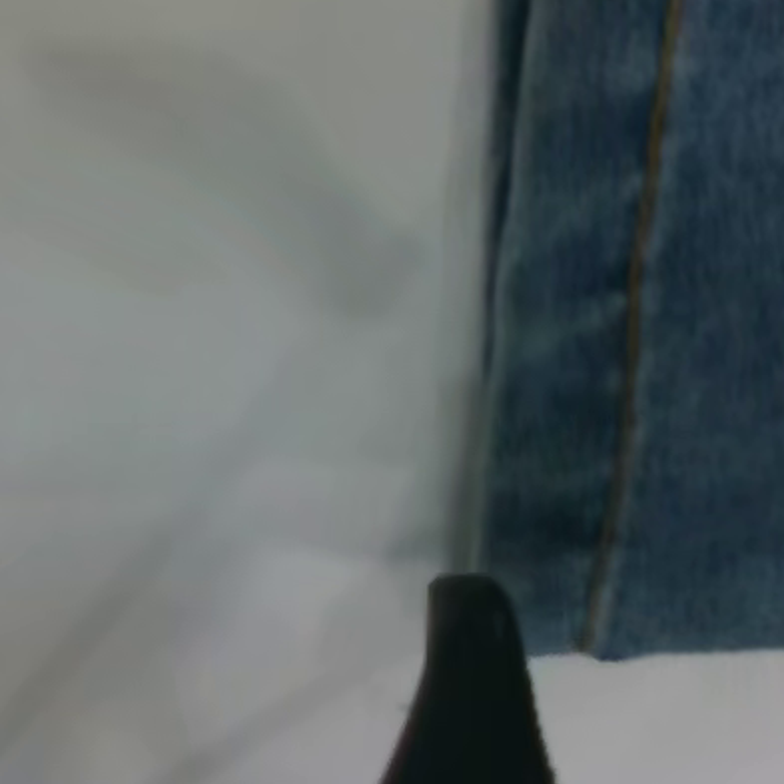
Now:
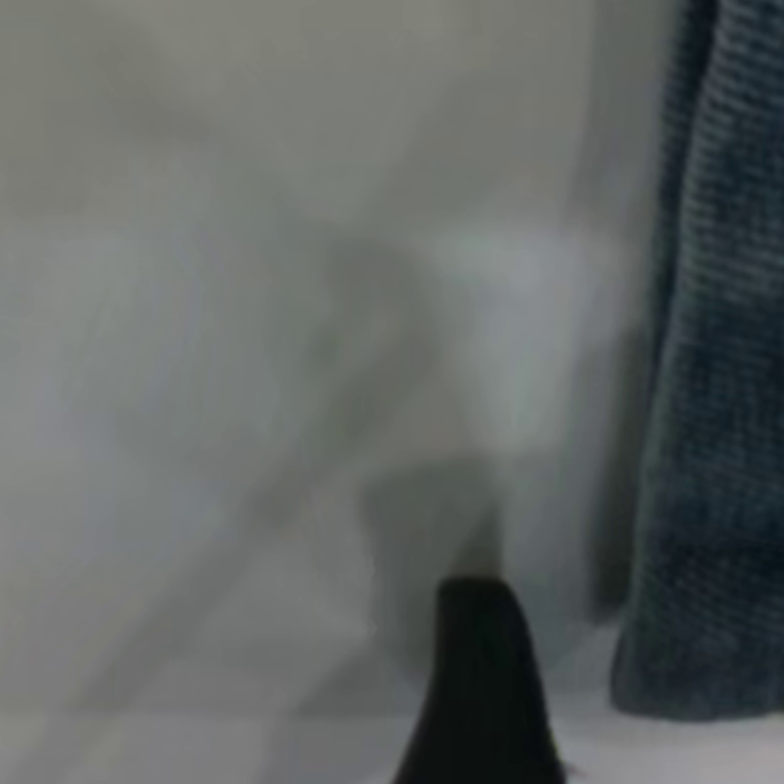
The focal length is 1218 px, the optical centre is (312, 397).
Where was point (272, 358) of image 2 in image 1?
[238, 390]
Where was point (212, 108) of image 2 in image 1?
[214, 226]
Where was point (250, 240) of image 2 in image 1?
[230, 310]
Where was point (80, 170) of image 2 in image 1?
[128, 260]
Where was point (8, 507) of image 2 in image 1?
[48, 492]
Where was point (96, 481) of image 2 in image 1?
[112, 475]
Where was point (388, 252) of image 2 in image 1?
[317, 322]
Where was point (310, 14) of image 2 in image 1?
[277, 174]
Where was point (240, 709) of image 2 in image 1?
[194, 661]
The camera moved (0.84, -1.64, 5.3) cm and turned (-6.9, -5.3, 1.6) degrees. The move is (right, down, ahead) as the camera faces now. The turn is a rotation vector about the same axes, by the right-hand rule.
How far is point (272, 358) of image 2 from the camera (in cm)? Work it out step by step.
Same point in image 1: (238, 390)
Lens distortion: small
Corrected for the turn = (238, 390) rotated by (6.9, 5.3, -1.6) degrees = (349, 243)
Parallax in y = 243 − 358 = -115 px
Pixels from centre = 243 − 397 = -154 px
Depth = (focal length × move down − pixels from centre × move ahead) ÷ parallax = (1218 × (-1.64) − (-154) × 5.3) ÷ (-115) = (-1997.52 − (-816.2)) ÷ (-115) = -1181.32 ÷ (-115) = 10.3 cm
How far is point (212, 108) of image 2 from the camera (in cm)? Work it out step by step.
Same point in image 1: (214, 226)
Lens distortion: small
Corrected for the turn = (214, 226) rotated by (6.9, 5.3, -1.6) degrees = (319, 75)
Parallax in x = 319 − 212 = 107 px
Pixels from centre = 319 − 312 = 7 px
Depth = (focal length × move right − pixels from centre × move ahead) ÷ parallax = (1218 × 0.84 − 7 × 5.3) ÷ 107 = (1023.12 − 37.1) ÷ 107 = 986.02 ÷ 107 = 9.2 cm
